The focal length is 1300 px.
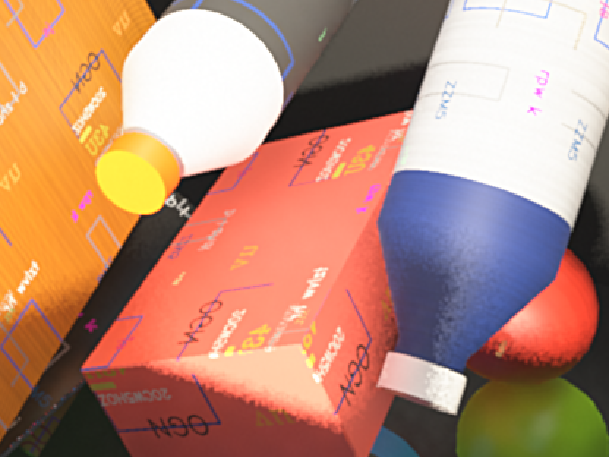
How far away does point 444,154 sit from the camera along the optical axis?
1.550 feet

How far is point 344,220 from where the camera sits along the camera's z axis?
1.689 ft

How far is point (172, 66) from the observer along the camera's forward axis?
513 mm

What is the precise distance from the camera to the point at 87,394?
2.176 feet

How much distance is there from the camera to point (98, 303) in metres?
0.570

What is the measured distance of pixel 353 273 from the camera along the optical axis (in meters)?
0.490

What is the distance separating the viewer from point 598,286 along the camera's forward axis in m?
0.731

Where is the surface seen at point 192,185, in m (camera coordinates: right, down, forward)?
(-0.067, -0.026, 0.777)

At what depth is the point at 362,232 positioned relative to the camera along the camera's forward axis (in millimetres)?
501

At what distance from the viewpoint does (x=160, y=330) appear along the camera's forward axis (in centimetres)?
50.0
